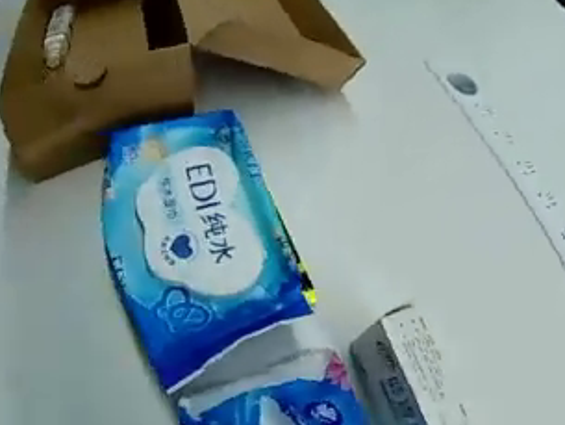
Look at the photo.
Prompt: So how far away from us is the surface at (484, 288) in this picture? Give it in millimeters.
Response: 280 millimeters

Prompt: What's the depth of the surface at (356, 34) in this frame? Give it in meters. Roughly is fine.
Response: 0.44 meters

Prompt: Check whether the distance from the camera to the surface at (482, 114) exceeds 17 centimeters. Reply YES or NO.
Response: YES

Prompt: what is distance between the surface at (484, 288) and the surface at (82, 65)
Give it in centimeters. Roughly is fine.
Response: 45 centimeters

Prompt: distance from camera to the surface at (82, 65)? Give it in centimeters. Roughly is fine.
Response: 37 centimeters

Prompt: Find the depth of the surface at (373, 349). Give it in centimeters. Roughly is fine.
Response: 21 centimeters

